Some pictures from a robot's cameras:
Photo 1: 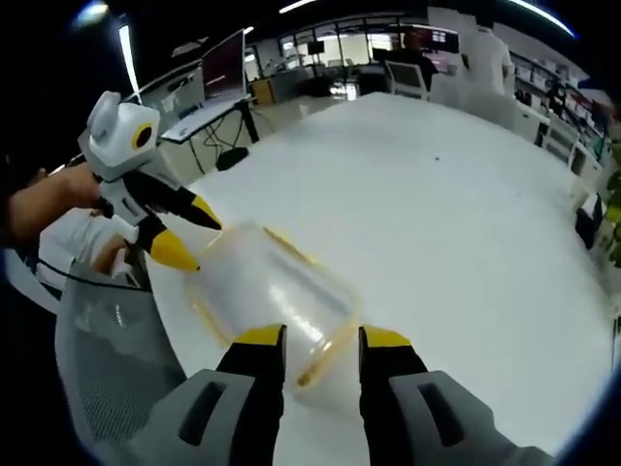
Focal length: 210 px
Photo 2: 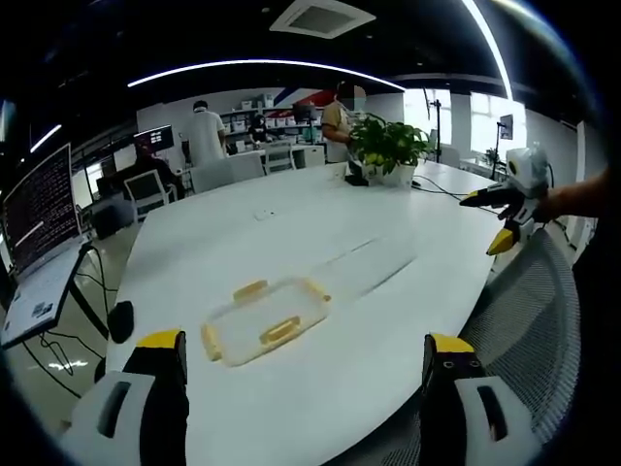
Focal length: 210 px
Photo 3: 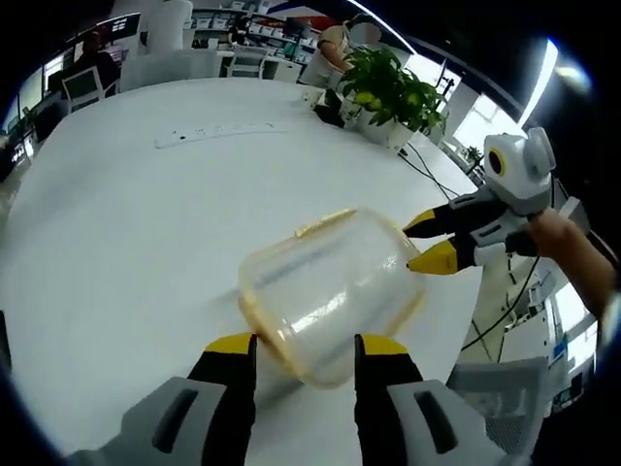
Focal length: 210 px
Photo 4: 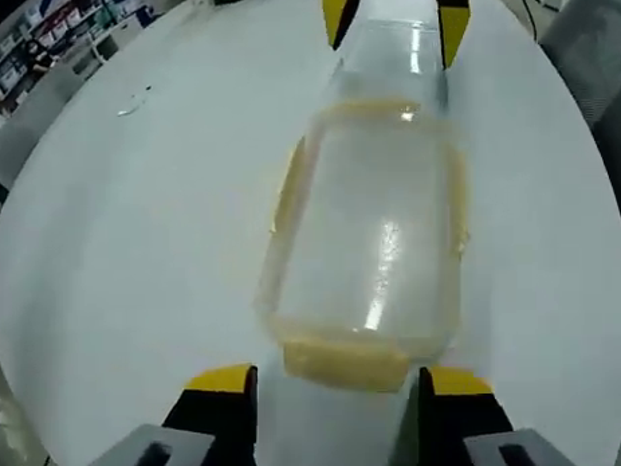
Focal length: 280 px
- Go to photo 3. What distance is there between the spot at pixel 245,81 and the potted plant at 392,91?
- 599 mm.
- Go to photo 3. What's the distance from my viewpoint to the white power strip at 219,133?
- 341 mm.
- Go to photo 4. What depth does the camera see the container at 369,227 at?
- 170 mm.
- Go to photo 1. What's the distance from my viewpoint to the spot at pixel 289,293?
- 241 mm.
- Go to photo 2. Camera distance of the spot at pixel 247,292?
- 311 mm.
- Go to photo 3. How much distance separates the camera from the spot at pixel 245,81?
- 651 mm.
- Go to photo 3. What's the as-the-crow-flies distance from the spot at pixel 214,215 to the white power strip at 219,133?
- 221 mm.
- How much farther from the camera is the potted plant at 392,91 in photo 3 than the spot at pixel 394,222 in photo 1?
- 162 mm.
